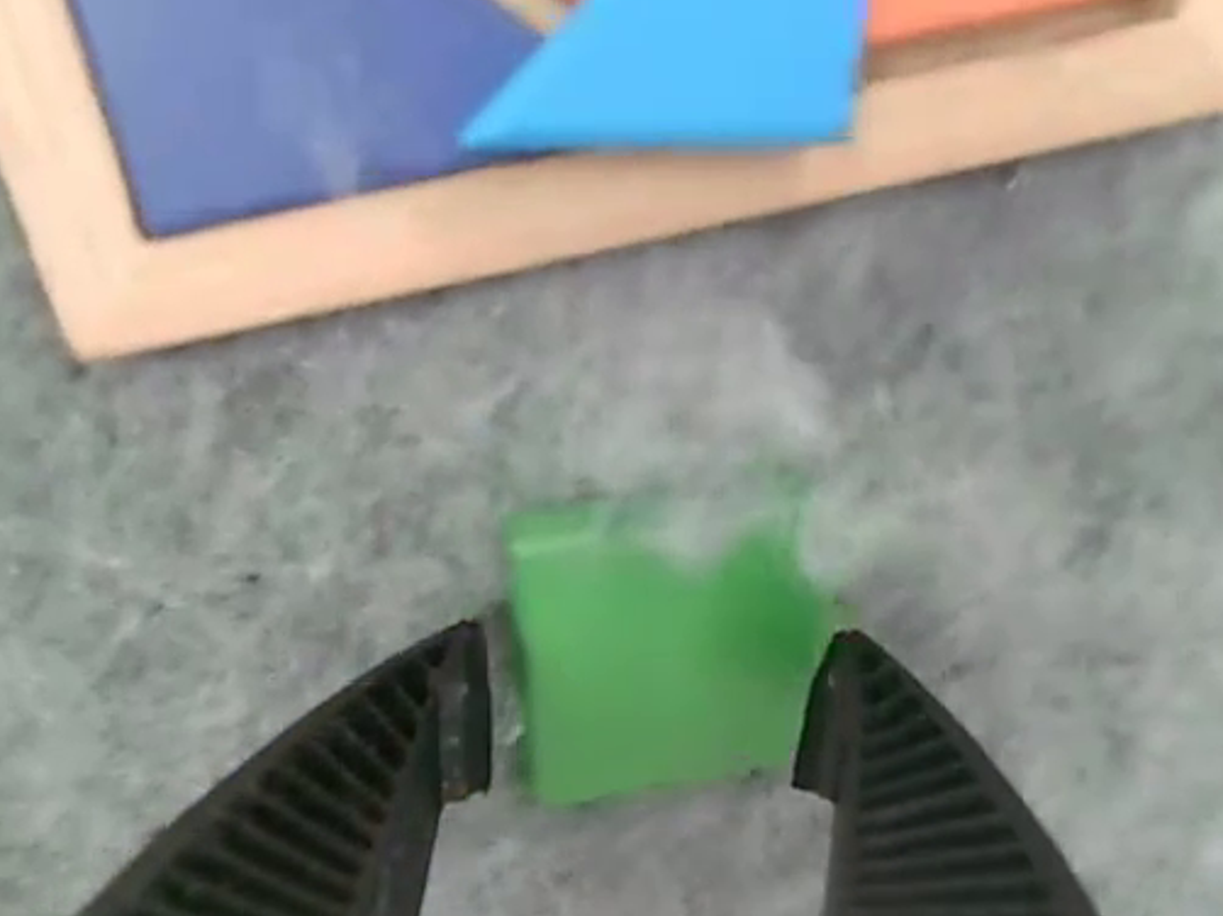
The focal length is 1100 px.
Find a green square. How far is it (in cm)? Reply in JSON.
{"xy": [659, 646], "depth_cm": 12.3}
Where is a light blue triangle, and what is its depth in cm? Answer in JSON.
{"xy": [715, 28], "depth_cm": 9.3}
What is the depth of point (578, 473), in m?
0.123
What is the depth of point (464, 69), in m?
0.100
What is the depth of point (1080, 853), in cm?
15.6
